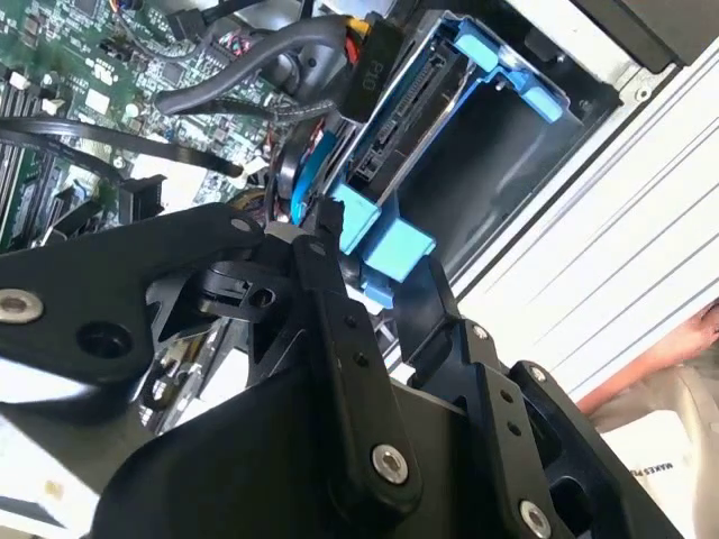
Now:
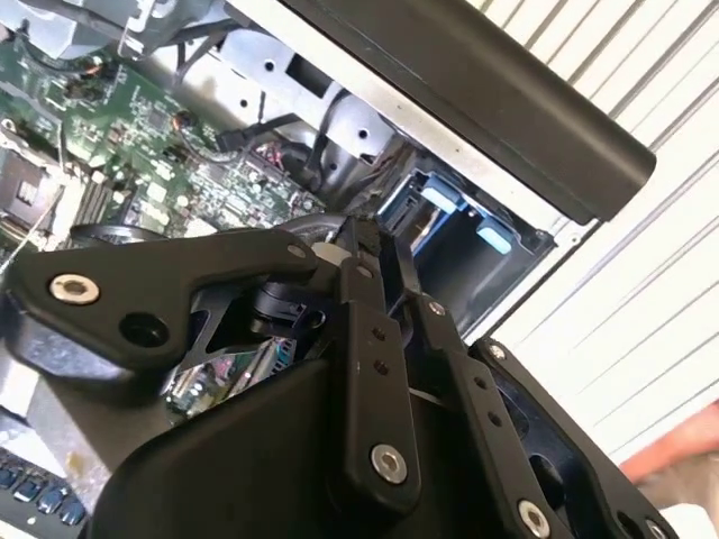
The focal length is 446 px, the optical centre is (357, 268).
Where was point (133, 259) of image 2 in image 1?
on the gripper
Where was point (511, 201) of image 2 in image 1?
[572, 44]
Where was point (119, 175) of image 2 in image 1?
[46, 80]
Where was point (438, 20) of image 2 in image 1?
out of view
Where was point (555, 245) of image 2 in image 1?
[619, 104]
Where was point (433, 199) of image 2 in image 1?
[469, 50]
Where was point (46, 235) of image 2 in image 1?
out of view
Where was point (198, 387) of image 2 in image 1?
hidden
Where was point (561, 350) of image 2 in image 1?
[558, 266]
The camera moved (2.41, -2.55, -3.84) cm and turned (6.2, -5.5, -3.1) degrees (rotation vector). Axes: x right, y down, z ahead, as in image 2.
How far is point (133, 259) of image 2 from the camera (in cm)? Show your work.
Match in image 1: it moves with the camera, so can't triangulate
Depth ≈ 7.8 cm
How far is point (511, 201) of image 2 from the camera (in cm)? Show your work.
Match in image 1: (572, 44)
Lens distortion: small
Without the rotation = (572, 44) rotated by (-6.2, 5.5, 3.1) degrees = (627, 104)
Parallax in x = 627 − 511 = 116 px
Pixels from centre = 627 − 357 = 270 px
Depth = (focal length × move right − pixels from centre × move ahead) ÷ parallax = (446 × 2.41 − 270 × (-3.84)) ÷ 116 = (1074.86 − (-1036.8)) ÷ 116 = 2111.66 ÷ 116 = 18.2 cm
